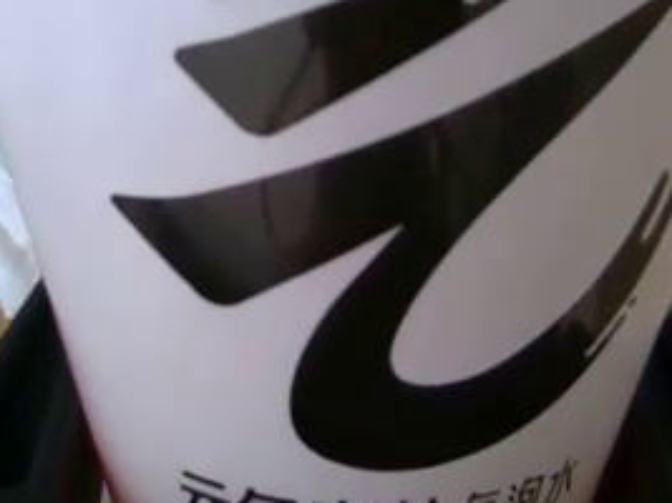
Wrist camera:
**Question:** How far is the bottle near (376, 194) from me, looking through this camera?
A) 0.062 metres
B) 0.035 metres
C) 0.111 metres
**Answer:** A) 0.062 metres

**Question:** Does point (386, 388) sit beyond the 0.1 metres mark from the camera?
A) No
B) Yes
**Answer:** A) No

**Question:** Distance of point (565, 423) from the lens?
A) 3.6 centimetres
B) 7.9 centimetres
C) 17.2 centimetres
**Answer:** B) 7.9 centimetres

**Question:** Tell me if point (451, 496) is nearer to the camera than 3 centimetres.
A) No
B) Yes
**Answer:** A) No

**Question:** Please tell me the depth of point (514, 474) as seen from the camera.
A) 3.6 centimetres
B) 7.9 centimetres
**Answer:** B) 7.9 centimetres

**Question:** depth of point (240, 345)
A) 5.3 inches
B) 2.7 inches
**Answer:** B) 2.7 inches

